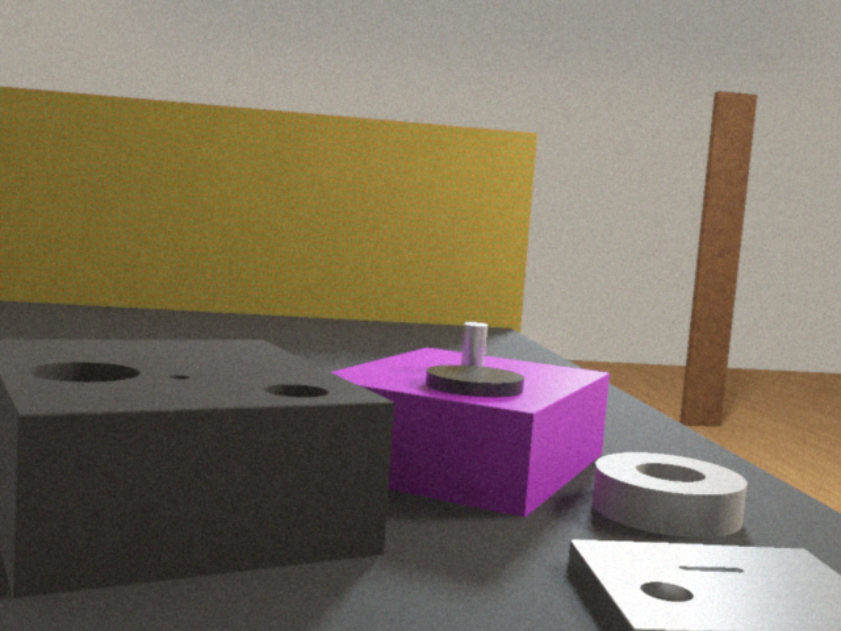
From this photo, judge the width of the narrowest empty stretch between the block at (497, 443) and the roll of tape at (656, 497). about 1.9 cm
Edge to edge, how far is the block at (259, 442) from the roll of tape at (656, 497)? about 11.7 cm
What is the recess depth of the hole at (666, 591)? about 0.6 cm
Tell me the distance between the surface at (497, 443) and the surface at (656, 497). about 7.2 cm
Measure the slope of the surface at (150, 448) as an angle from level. about 90 deg
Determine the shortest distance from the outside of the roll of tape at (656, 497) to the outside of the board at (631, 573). about 3.5 cm
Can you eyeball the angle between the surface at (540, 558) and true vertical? about 90 deg
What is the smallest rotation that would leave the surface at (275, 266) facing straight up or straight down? about 90 deg
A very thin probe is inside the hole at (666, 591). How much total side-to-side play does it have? about 1.8 cm
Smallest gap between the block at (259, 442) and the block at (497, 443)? about 1.1 cm
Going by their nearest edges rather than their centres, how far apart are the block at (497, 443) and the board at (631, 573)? about 5.3 cm
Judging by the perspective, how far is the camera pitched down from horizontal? about 7 deg
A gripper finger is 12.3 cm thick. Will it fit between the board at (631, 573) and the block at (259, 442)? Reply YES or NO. NO
